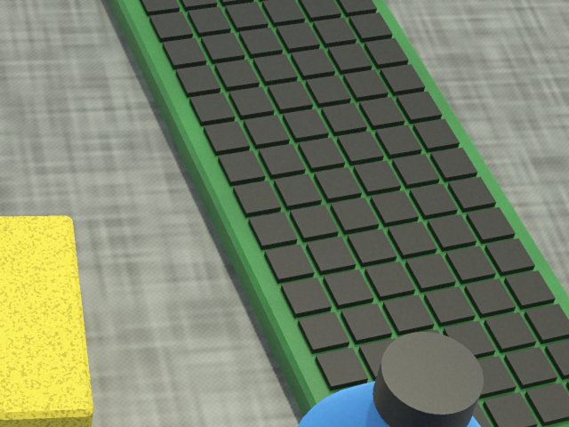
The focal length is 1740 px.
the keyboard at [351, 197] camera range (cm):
75.2
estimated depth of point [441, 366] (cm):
50.0
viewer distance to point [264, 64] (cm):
80.1
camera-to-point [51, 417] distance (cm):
63.7
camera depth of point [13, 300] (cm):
67.0
